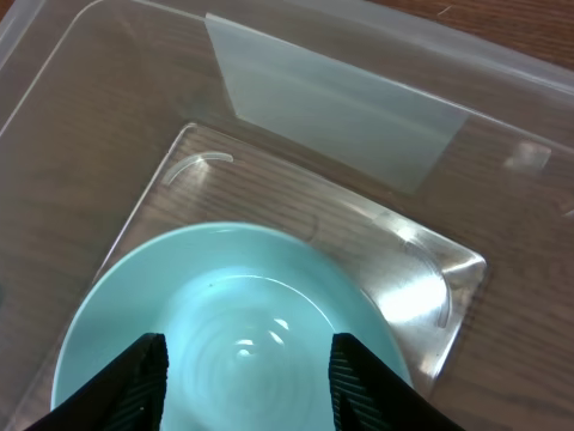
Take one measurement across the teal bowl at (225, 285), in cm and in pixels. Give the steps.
True span ~ 10.5 cm
Opposite edges: (71, 326), (388, 326)
Span in pixels = 388 - 71 = 317 px
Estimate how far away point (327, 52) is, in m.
0.104
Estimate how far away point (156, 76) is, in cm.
16.5
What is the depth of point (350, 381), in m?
0.076
